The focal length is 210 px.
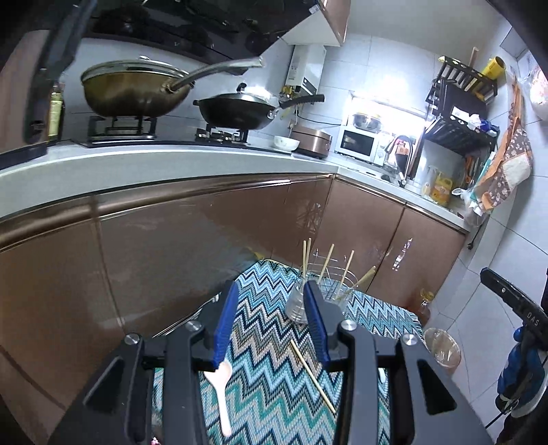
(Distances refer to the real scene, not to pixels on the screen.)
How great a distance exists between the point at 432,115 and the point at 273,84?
126.7 centimetres

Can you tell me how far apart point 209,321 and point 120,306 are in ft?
1.016

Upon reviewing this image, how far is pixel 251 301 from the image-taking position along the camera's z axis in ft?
1.674

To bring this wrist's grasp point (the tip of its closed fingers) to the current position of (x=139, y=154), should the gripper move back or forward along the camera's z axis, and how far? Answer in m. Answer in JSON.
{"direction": "forward", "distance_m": 0.089}

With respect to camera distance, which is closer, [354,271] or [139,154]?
[139,154]

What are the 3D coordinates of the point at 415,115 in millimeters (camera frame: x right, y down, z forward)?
(1172, -941, 1217)

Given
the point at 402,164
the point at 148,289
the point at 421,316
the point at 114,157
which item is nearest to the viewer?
the point at 114,157

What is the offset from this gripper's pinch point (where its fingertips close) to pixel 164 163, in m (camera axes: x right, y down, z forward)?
(-0.149, -0.130, 0.128)

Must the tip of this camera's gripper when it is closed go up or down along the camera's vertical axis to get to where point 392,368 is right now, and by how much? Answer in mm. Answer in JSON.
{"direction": "down", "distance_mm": 21}

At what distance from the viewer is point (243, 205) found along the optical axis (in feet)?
1.610

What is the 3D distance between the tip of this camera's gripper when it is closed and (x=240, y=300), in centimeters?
40.6

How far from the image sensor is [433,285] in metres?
0.972

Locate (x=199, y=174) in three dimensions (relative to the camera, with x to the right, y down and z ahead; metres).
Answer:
(-0.119, -0.093, 0.325)

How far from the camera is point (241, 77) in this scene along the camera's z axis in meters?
0.960

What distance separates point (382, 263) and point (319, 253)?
41.2 cm

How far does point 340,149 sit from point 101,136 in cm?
163.7

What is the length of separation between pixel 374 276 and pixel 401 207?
0.453 m

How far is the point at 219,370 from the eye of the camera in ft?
0.986

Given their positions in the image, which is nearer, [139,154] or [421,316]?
[139,154]

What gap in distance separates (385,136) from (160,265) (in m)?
1.681

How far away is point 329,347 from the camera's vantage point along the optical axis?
0.070 m

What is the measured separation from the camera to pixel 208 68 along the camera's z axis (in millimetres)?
304

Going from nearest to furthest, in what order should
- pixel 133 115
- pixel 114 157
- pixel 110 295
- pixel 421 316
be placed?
pixel 114 157 → pixel 110 295 → pixel 133 115 → pixel 421 316

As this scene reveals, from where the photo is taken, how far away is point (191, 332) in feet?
0.240

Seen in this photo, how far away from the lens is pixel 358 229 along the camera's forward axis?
1.165 meters

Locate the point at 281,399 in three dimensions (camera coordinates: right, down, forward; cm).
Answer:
(1.8, 29.6, 28.2)
